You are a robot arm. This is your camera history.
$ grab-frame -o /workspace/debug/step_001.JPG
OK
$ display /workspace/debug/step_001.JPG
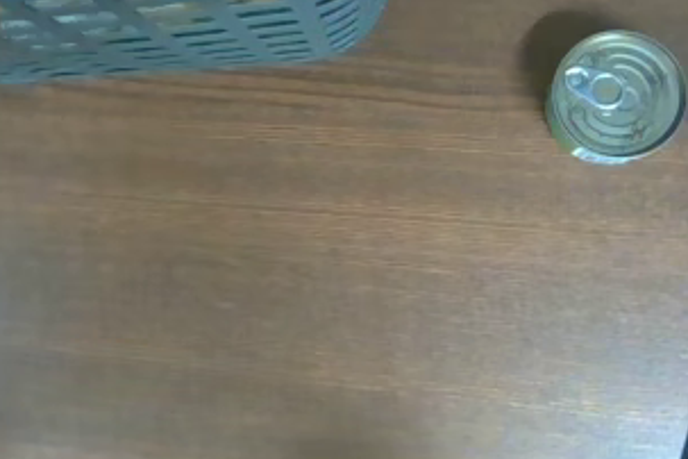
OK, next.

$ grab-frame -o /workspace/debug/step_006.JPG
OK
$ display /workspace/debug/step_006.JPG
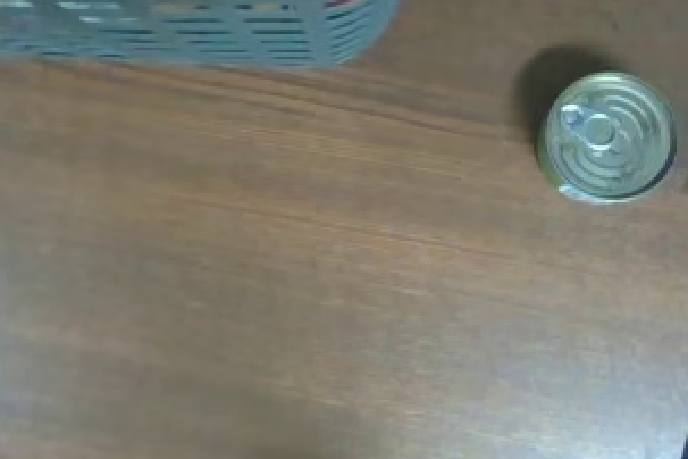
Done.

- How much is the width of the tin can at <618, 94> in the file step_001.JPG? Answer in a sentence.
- The width across the tin can at <618, 94> in the file step_001.JPG works out to 7.8 cm.
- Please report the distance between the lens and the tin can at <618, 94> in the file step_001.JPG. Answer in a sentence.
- The tin can at <618, 94> in the file step_001.JPG lies at roughly 42.9 cm from the camera.
